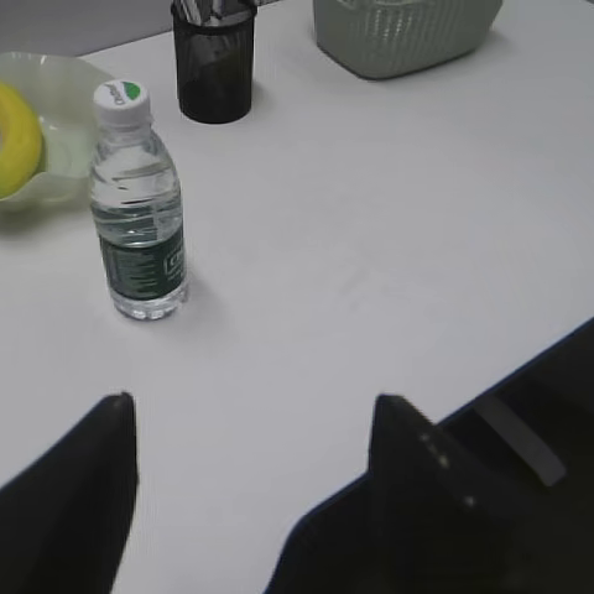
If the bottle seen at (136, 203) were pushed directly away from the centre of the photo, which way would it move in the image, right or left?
left

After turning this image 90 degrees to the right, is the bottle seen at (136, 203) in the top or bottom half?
top

